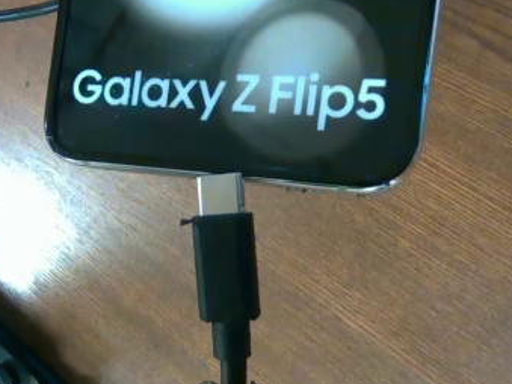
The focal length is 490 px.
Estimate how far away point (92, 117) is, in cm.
9.5
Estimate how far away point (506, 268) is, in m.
0.270
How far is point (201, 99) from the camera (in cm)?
9.0
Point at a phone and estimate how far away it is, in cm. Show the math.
Location: (242, 64)
Edges: (55, 48), (430, 77)
Apparent span = √((430 − 55)² + (77 − 48)²) = 376 px
True span ≈ 7.2 cm
Distance = focal length × true span ÷ apparent span = 490 × 7.2 ÷ 376 = 9.4 cm
